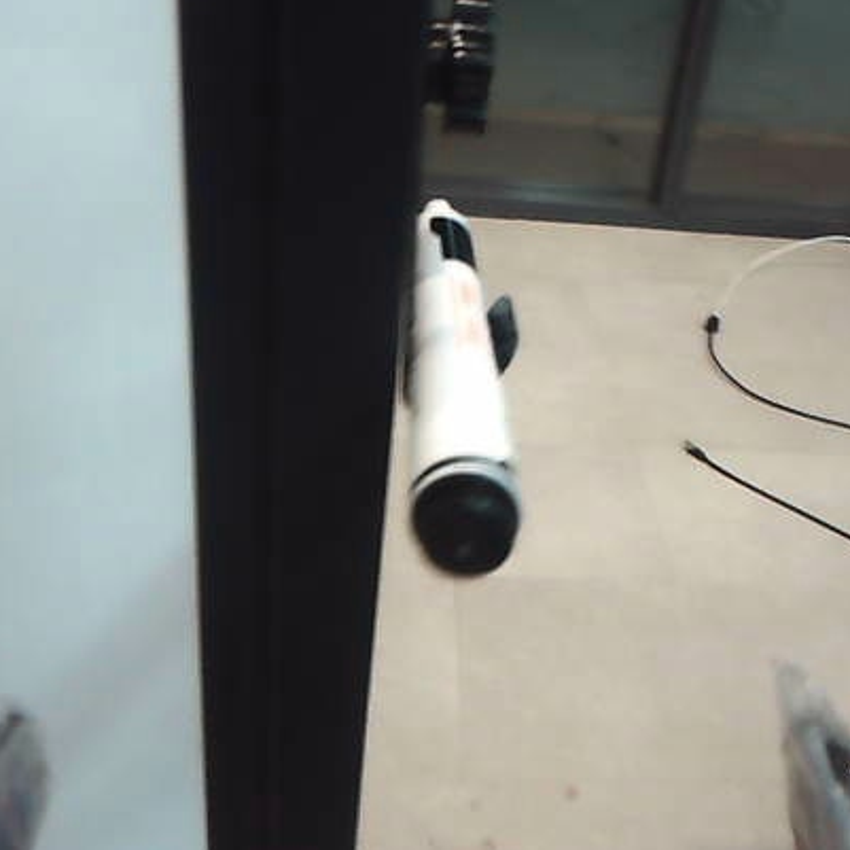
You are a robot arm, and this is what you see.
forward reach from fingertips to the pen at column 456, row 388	2.6 inches
